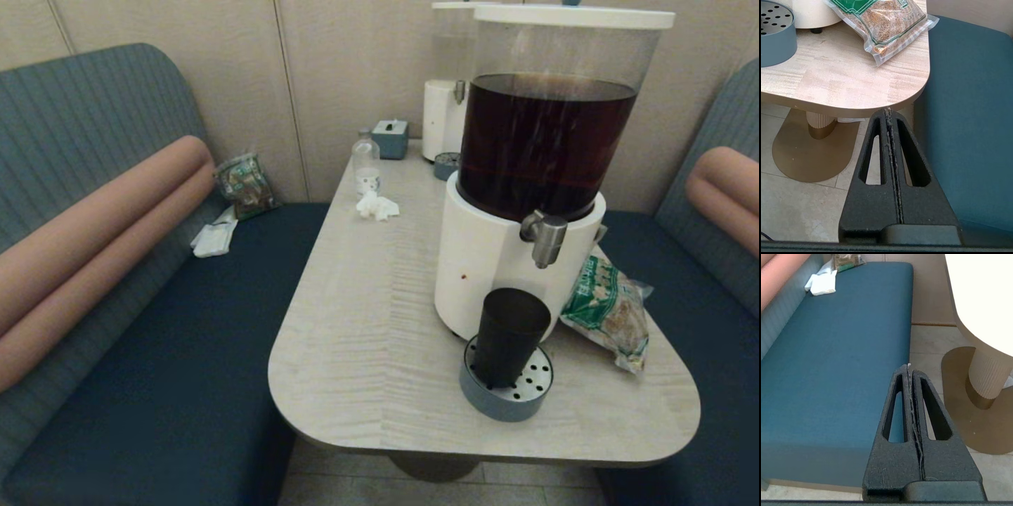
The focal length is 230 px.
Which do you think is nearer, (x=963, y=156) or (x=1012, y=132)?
(x=963, y=156)

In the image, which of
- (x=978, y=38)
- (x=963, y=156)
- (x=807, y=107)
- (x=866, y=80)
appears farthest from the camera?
(x=978, y=38)

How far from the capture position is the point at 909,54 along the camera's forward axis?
1.410ft

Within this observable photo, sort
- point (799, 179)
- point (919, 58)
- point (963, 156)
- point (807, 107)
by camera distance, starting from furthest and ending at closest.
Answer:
point (799, 179) → point (963, 156) → point (919, 58) → point (807, 107)

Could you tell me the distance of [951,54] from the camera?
1080mm

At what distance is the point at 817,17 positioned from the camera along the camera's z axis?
0.39 meters

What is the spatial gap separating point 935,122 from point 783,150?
71.5cm

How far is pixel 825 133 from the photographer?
1.11m

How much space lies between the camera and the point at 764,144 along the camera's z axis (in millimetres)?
1031

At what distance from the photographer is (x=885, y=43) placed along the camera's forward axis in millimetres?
384

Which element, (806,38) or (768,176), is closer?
(806,38)

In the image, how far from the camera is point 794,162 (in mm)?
1011

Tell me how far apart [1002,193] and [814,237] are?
67.6 centimetres

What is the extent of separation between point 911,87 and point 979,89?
26.45 inches

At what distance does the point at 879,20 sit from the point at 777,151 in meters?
0.87

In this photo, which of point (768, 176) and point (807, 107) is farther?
point (768, 176)

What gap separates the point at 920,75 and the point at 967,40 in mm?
943

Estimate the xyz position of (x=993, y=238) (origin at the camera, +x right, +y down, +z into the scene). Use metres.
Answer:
(0.293, 0.311, 0.649)

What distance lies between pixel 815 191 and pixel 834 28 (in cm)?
72.9

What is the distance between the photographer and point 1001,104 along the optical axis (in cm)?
91.4

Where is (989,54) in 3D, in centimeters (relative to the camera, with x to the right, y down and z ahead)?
(49.6, -35.2, 115.2)

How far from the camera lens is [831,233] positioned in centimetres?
86.6

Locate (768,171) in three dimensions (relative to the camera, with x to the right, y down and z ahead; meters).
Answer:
(-0.530, 0.201, 0.958)
